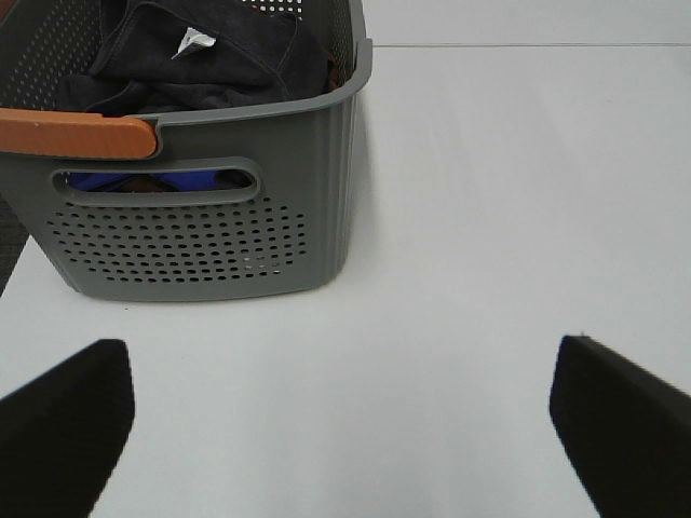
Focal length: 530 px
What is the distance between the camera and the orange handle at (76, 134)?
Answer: Somewhere near 28.2cm.
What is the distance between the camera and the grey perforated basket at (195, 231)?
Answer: Somewhere near 36.2cm.
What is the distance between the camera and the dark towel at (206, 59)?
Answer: Somewhere near 45.8cm.
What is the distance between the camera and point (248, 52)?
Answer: Somewhere near 45.6cm.
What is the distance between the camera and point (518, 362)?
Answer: Somewhere near 40.1cm.
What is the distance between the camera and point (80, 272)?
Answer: Somewhere near 40.0cm.
